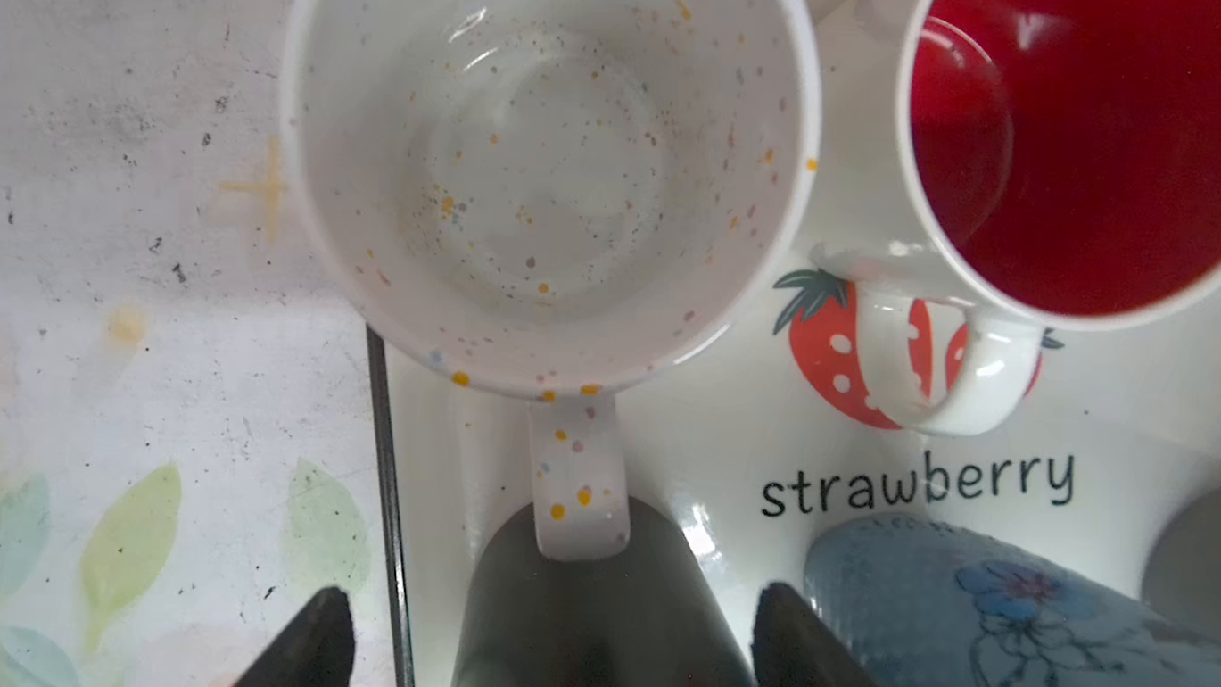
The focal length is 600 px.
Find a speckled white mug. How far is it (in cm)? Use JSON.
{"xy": [552, 103], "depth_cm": 18.7}
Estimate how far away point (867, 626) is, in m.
0.15
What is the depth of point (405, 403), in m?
0.19
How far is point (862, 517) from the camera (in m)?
0.20
